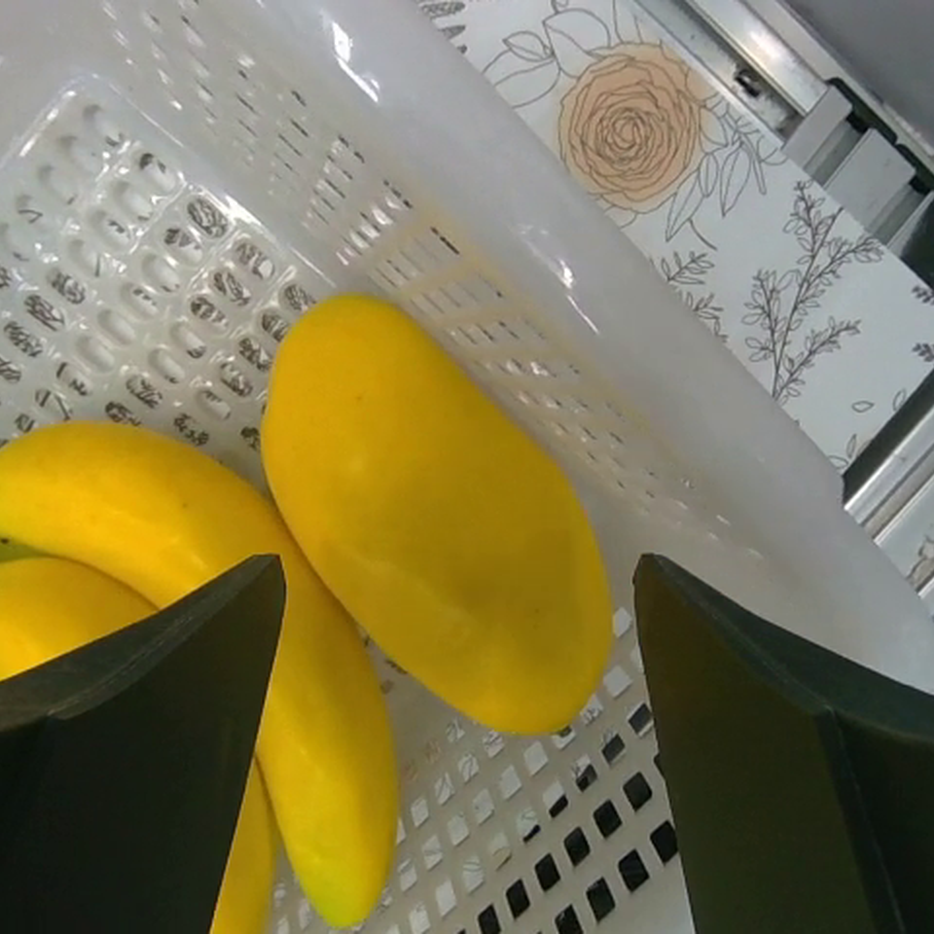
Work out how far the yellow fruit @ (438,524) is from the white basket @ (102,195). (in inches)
About 4.8 inches
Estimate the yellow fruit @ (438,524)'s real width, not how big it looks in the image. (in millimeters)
About 58 millimeters
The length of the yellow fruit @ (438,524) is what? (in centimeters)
About 10.9 centimeters
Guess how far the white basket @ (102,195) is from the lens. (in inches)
About 7.7 inches
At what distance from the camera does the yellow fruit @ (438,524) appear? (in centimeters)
About 17.1 centimeters
